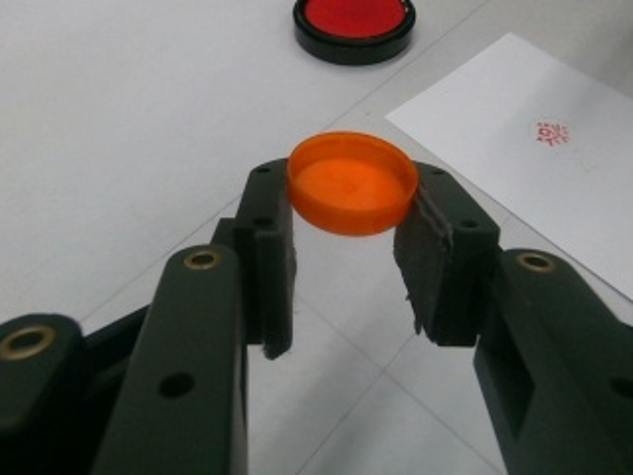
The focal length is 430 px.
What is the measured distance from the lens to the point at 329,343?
0.501ft

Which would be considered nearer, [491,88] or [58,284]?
[58,284]

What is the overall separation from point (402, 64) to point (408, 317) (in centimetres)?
14.6

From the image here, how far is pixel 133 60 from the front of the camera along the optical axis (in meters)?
0.236

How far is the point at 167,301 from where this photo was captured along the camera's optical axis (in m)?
0.066

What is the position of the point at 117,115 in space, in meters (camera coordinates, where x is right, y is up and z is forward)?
(-0.099, 0.061, 0.213)

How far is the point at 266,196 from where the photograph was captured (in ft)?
0.290

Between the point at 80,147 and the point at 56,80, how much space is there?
0.055 meters

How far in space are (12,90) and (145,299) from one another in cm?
15.2

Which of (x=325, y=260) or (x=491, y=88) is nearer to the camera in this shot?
(x=325, y=260)

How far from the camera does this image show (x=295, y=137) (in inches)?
8.09

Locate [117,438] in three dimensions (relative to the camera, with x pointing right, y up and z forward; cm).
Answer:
(-2.0, -2.1, 4.4)

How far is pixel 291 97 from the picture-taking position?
0.220 m

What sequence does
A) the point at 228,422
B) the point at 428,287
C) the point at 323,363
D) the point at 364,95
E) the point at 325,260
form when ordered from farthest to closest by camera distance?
the point at 364,95
the point at 325,260
the point at 323,363
the point at 428,287
the point at 228,422

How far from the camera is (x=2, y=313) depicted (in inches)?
6.23

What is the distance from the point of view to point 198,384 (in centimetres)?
5.1

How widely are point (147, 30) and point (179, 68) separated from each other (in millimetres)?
42

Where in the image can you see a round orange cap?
(353, 183)
